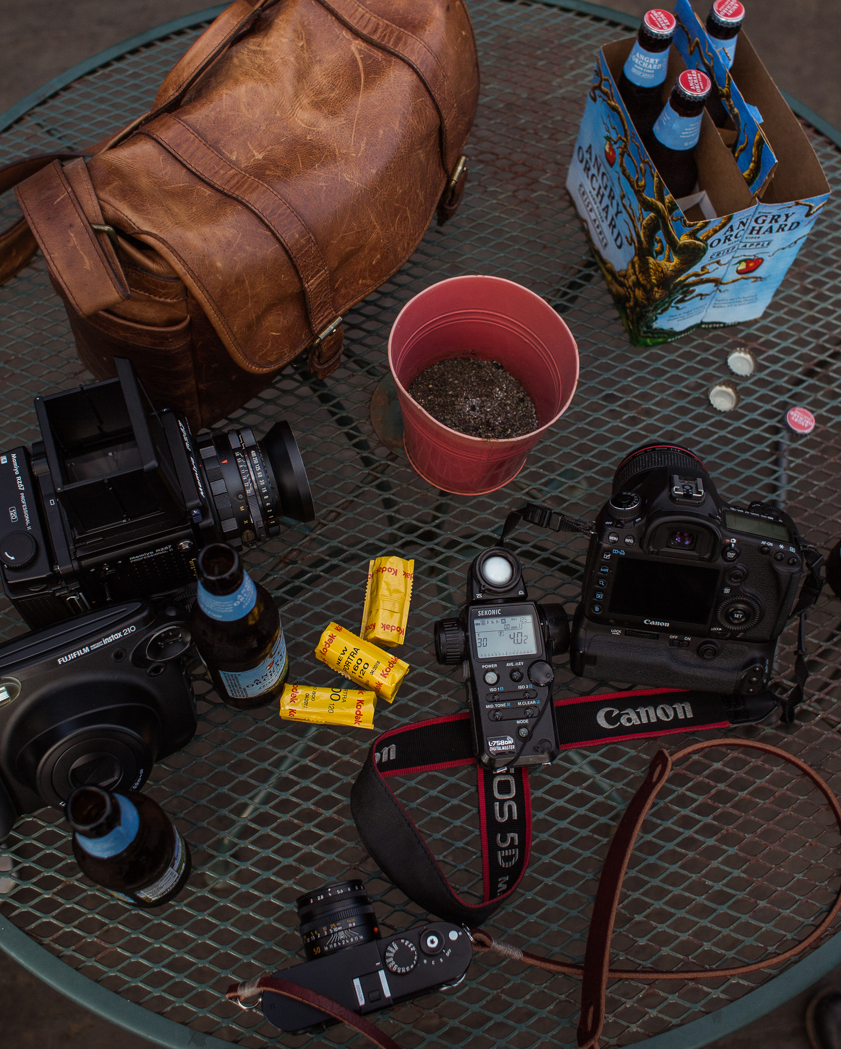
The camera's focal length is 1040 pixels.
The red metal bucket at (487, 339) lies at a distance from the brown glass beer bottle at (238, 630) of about 13.1 in.
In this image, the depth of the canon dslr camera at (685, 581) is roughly 31.2 in.
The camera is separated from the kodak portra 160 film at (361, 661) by 32.8 in.
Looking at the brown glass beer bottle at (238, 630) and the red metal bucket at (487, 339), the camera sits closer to the brown glass beer bottle.
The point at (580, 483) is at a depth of 41.0 in.
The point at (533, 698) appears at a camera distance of 31.1 in.
